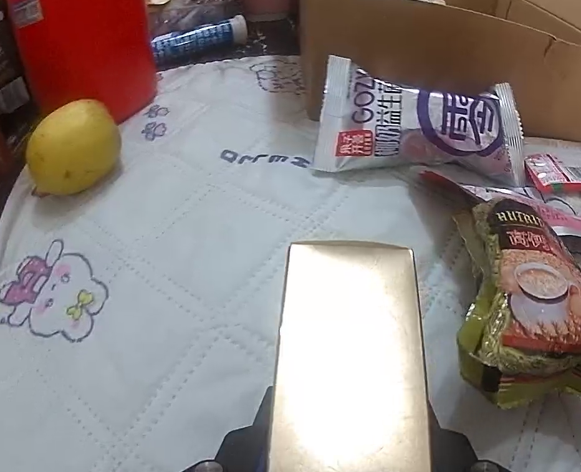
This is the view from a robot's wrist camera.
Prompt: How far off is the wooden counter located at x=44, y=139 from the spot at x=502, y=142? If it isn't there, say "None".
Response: None

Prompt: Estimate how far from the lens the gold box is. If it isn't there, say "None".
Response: Approx. 0.075 m.

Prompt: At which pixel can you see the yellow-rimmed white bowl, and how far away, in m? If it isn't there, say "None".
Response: None

